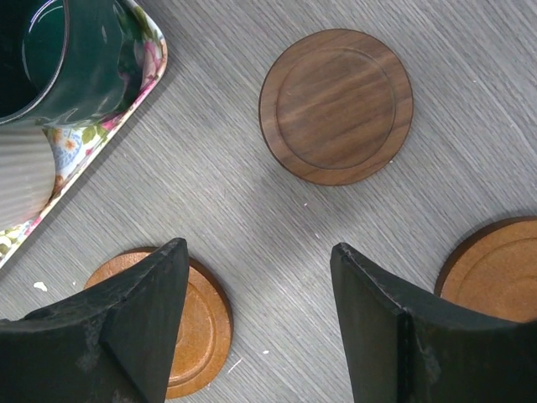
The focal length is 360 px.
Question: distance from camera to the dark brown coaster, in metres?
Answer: 0.212

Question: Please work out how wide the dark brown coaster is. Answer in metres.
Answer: 0.089

